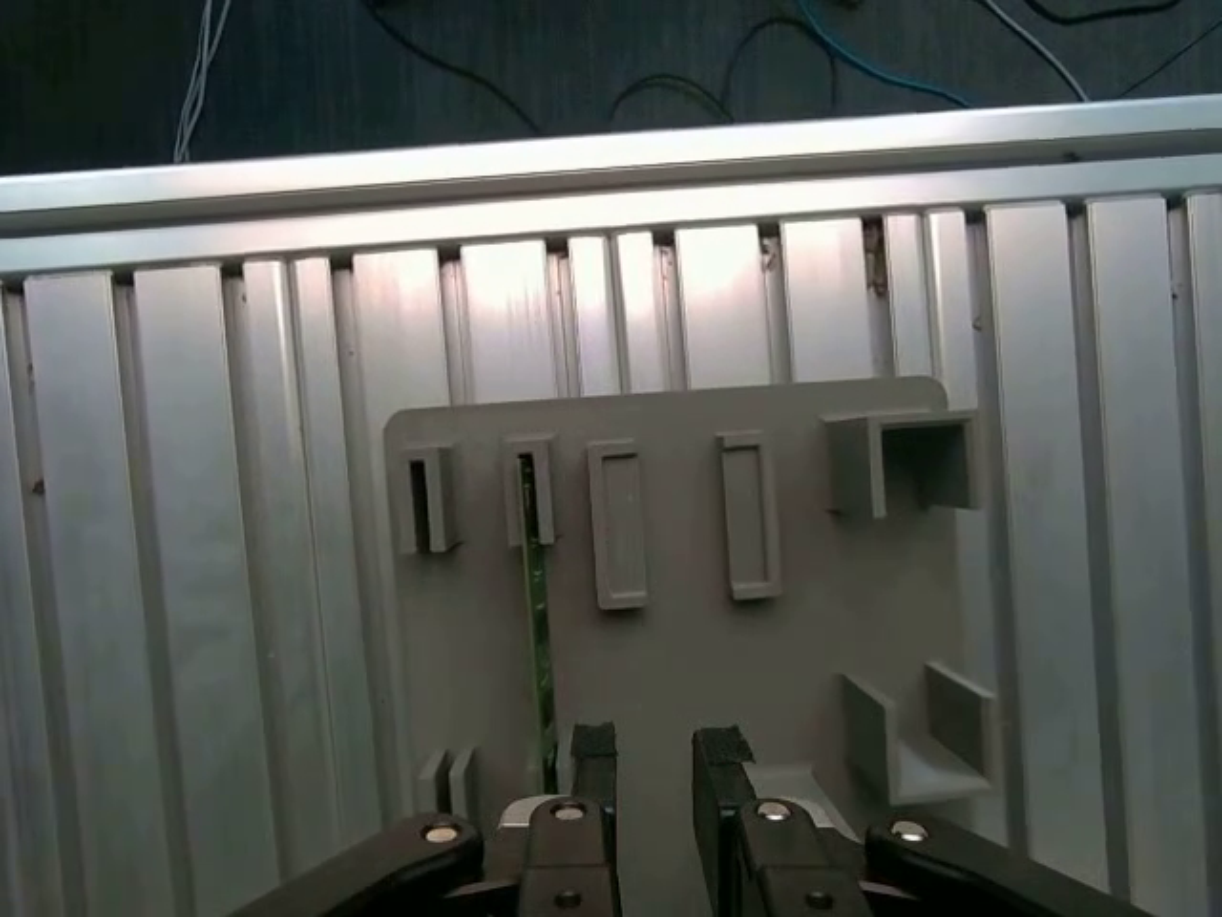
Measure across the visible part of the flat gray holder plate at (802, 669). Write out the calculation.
Actual size ≈ 20.5 cm
Edge pixels: (405, 671), (959, 634)
Size in pixels = sqrt((959 - 405)^2 + (671 - 634)^2) = 555 px
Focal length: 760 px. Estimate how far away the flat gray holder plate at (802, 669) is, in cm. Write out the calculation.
Depth = focal length * actual size / size in pixels = 760 * 20.5 / 555 = 28.1 cm
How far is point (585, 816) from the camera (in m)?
0.109
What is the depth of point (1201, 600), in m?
0.292
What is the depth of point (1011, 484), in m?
0.287
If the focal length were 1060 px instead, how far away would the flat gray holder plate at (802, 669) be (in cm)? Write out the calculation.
Depth = focal length * actual size / size in pixels = 1060 * 20.5 / 555 = 39.2 cm
